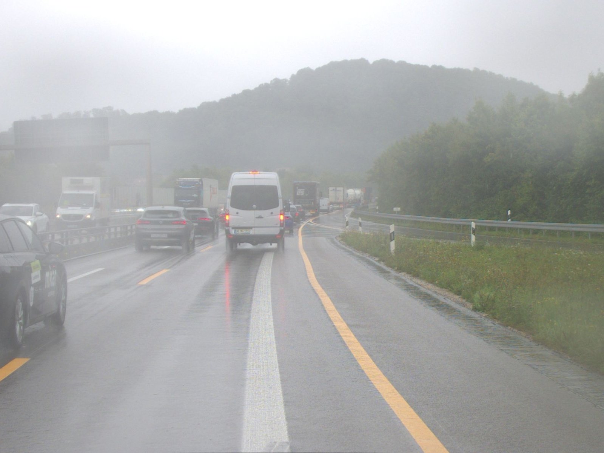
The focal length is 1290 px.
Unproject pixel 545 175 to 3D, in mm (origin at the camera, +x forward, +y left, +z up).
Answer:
(73519, -13784, 2878)

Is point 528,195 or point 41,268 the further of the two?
point 528,195

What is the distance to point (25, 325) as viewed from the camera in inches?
501

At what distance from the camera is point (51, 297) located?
40.5ft

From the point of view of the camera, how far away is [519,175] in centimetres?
7846

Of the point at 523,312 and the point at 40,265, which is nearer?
the point at 40,265

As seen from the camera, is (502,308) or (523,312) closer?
(523,312)

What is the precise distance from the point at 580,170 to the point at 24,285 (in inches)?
2301

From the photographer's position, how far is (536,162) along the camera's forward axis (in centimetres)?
7790

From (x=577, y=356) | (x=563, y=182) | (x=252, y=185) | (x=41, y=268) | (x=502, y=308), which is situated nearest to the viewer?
(x=41, y=268)

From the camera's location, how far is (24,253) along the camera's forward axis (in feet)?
41.2

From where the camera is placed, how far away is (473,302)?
20.9 metres

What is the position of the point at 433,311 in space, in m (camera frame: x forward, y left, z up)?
(18.77, -1.90, -1.22)

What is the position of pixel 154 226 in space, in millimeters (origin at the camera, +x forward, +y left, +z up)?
(41950, 4799, -5)

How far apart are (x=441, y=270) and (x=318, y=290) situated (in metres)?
5.29

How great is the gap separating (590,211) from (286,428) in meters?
59.7

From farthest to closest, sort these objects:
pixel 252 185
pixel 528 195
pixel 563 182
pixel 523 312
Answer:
1. pixel 528 195
2. pixel 563 182
3. pixel 252 185
4. pixel 523 312

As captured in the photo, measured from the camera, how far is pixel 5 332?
12.2 m

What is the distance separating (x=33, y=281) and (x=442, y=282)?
13.5 meters

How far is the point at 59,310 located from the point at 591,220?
56.0 meters

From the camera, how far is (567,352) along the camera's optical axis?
45.6 feet

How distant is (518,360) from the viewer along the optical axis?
12.9m

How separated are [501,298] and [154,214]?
23.9 meters
